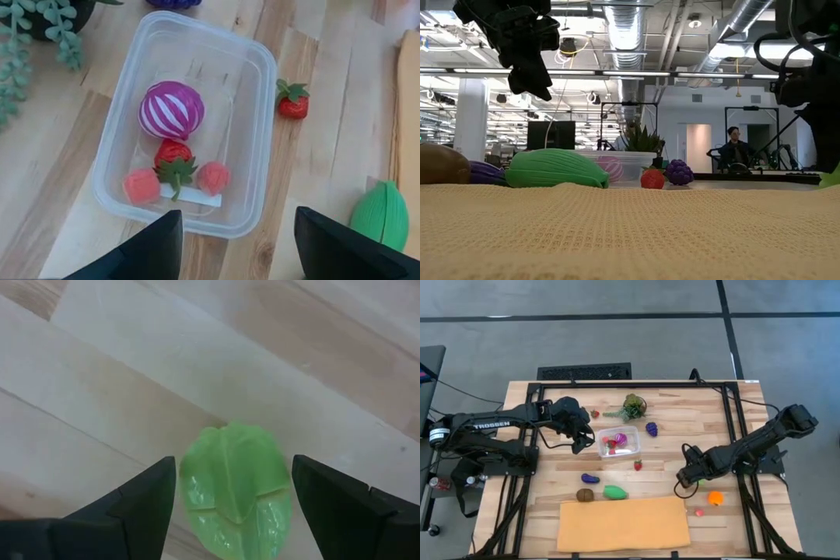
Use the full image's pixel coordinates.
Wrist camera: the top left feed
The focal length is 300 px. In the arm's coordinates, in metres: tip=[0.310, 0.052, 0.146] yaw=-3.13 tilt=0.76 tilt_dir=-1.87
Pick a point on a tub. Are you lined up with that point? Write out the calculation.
Tub: pixel (187, 125)
Where the gripper would land, going straight down: (171, 255)
Gap right in the image ≈ 0.000 m
Gap up in the image ≈ 0.095 m
Image right, in the arm's axes = (cos(yaw), sin(yaw)) = (cos(-3.13), sin(-3.13)) = (-1.000, -0.012)
Image up, in the arm's axes = (-sin(yaw), cos(yaw)) = (0.012, -1.000)
Move = gap right * image right + gap up * image up = 0.000 * (-1.000, -0.012) + 0.095 * (0.012, -1.000) = (0.001, -0.095) m
Goal = tip + move = (0.310, 0.052) + (0.001, -0.095) = (0.311, -0.043) m
Length of the move = sqrt(0.001^2 + (-0.095)^2) = 0.095 m
Lined up (within 0.02 m)? 0.095 >= 0.02, so no
